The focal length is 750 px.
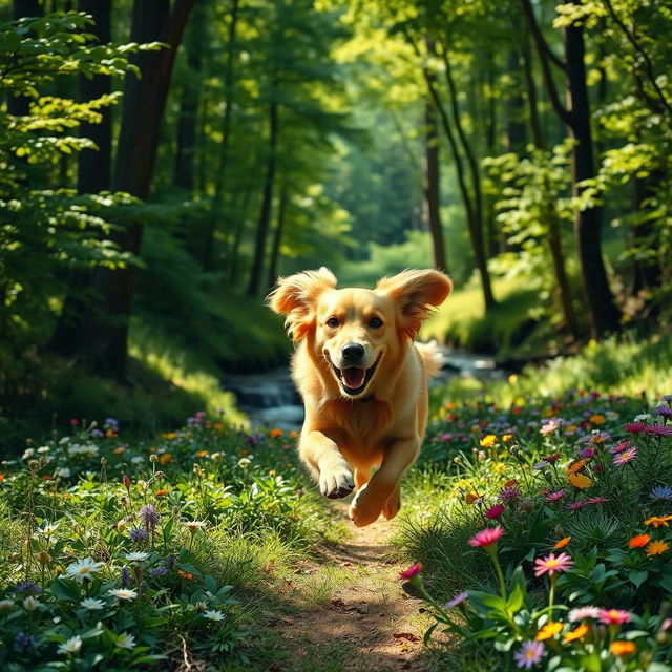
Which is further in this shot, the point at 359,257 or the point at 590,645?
the point at 359,257

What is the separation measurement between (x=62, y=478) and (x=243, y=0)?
19.4 metres

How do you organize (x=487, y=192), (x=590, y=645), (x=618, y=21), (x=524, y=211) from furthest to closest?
(x=487, y=192) → (x=524, y=211) → (x=618, y=21) → (x=590, y=645)

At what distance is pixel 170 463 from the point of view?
19.4 ft

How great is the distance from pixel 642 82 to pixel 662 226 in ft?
10.2

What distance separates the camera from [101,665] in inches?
114

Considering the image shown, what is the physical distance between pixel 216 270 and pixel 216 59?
6703 millimetres

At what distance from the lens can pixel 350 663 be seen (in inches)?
135

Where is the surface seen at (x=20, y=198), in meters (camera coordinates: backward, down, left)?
(-6.27, -1.15, 2.65)

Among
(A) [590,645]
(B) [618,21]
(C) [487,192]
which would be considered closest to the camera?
(A) [590,645]

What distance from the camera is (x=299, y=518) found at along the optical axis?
16.9 ft

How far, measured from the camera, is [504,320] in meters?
20.1

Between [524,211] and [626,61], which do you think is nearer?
[626,61]

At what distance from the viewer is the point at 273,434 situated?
6613 mm

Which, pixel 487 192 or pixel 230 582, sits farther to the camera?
pixel 487 192

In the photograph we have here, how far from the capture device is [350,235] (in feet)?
220

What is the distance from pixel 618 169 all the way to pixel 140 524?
24.1ft

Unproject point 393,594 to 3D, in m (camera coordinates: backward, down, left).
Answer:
(-4.30, 1.49, -0.33)

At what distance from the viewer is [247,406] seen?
14.4 metres

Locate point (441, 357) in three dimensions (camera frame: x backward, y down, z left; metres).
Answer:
(-7.47, 0.22, -1.06)

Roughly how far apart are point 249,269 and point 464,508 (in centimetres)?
2619

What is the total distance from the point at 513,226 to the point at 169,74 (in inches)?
279

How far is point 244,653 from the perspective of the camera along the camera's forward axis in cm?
334
